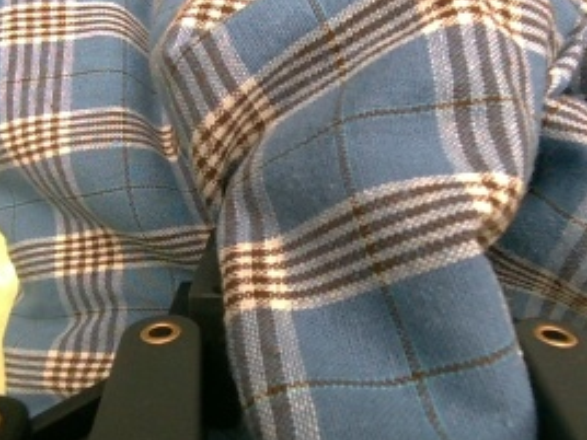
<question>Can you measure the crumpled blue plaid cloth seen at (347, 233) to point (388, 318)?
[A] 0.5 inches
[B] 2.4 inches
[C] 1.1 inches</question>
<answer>[A] 0.5 inches</answer>
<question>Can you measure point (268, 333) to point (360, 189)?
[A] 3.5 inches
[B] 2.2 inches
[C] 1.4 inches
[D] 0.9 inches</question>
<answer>[D] 0.9 inches</answer>
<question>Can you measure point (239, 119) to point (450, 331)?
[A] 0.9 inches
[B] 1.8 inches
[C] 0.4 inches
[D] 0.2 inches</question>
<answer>[B] 1.8 inches</answer>
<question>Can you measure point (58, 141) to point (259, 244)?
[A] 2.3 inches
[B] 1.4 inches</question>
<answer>[A] 2.3 inches</answer>
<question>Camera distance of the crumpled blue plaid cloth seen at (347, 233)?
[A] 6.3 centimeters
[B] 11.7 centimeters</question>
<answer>[A] 6.3 centimeters</answer>
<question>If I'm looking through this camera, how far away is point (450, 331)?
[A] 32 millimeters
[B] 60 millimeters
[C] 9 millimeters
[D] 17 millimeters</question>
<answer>[B] 60 millimeters</answer>
